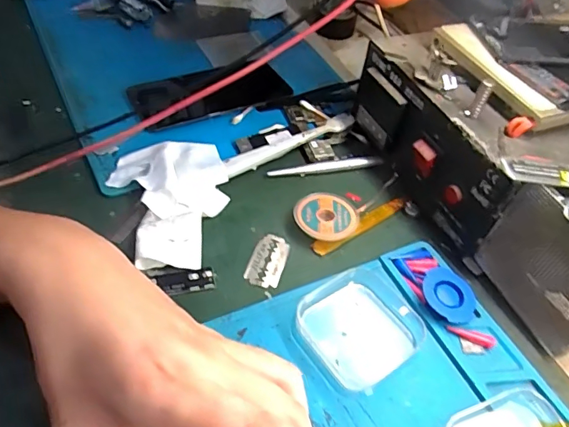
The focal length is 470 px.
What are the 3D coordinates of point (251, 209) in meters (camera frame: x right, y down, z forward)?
(-0.025, -0.003, 0.350)

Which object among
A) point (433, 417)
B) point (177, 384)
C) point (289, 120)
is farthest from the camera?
point (289, 120)

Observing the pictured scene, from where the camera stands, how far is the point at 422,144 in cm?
32.4

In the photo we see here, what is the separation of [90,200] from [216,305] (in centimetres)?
12.6

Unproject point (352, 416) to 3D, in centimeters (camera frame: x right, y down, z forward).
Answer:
(3.6, 10.8, 25.4)

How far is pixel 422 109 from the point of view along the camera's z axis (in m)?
0.323

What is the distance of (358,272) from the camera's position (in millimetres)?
314

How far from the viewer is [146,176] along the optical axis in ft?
1.141

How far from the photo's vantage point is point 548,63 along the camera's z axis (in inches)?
12.33

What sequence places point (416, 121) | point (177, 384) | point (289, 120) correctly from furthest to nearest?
1. point (289, 120)
2. point (416, 121)
3. point (177, 384)

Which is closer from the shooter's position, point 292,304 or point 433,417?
point 433,417

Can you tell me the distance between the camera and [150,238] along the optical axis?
0.315 meters

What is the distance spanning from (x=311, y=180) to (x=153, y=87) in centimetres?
16.8

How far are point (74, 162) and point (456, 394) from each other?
0.947 ft

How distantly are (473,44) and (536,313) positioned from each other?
18.7 centimetres

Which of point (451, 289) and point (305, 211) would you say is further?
point (305, 211)

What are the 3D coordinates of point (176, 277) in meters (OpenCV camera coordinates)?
(-0.069, 0.041, 0.302)

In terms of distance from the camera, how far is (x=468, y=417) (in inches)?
9.94

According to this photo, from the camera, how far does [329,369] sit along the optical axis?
27.0 centimetres

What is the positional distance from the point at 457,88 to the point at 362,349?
18.5 cm

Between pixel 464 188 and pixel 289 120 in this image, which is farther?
pixel 289 120

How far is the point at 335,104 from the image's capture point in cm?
44.3

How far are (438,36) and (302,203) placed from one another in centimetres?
15.7
